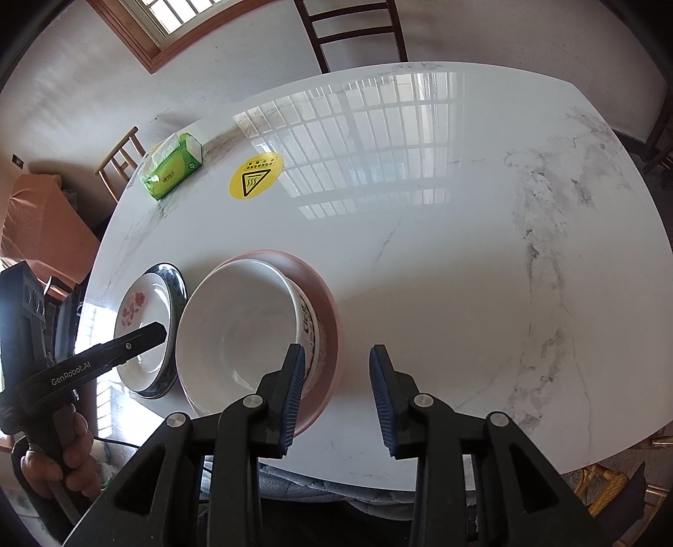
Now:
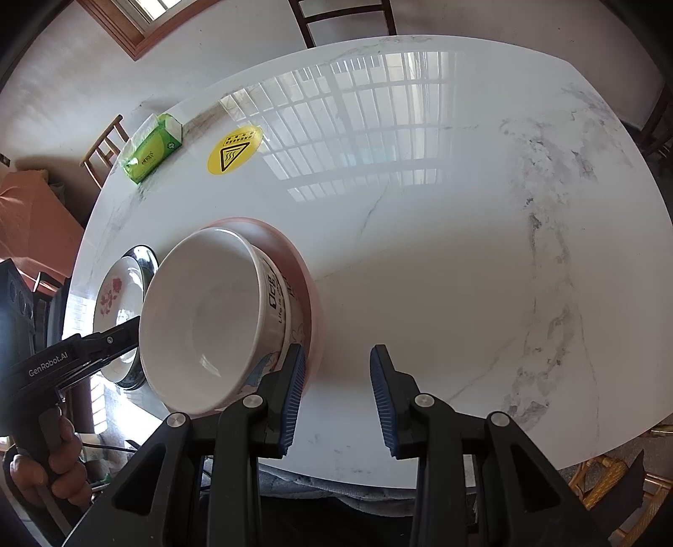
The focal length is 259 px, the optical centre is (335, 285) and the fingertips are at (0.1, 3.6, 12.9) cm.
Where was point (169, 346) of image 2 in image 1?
[203, 362]
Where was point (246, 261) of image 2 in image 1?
[281, 291]
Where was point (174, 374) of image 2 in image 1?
[209, 389]
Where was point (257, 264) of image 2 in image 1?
[293, 295]
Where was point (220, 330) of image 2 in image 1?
[253, 348]
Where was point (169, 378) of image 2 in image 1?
[205, 393]
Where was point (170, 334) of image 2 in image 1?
[204, 352]
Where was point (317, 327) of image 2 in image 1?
[340, 348]
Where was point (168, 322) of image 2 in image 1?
[202, 341]
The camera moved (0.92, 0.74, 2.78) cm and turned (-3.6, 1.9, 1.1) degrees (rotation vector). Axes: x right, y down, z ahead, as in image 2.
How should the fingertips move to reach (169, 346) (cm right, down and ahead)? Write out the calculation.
In image 1: (203, 362)
Lens distortion: too large to triangulate
Depth by eye: about 15.7 cm
Right of the camera: about -12.1 cm
Down from the camera: about 4.4 cm
Offset = (right, down, depth) - fingertips = (-12.1, 4.4, 15.7) - (0.1, 3.6, 12.9) = (-12.2, 0.8, 2.8) cm
Between the fingers? no
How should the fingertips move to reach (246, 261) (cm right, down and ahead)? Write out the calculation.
In image 1: (281, 291)
Lens distortion: too large to triangulate
Depth by eye: about 15.9 cm
Right of the camera: about -5.7 cm
Down from the camera: about -1.6 cm
Offset = (right, down, depth) - fingertips = (-5.7, -1.6, 15.9) - (0.1, 3.6, 12.9) = (-5.8, -5.2, 3.0) cm
Between the fingers? no
